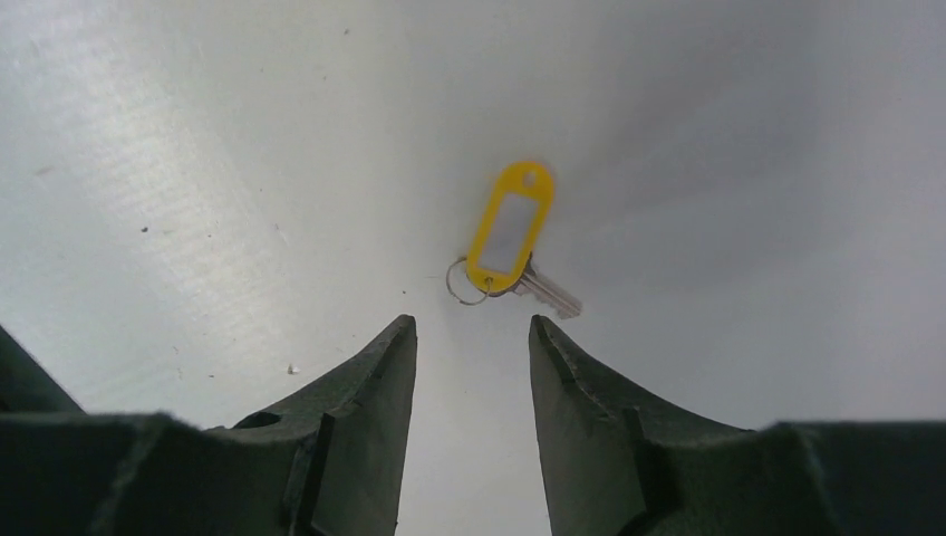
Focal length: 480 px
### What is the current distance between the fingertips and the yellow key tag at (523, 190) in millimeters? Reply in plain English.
Approximately 53 mm.

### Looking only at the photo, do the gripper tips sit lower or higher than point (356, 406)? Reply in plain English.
In the photo, the gripper tips appear higher than point (356, 406).

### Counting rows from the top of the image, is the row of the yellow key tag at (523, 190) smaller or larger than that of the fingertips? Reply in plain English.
The row number is smaller for the yellow key tag at (523, 190).

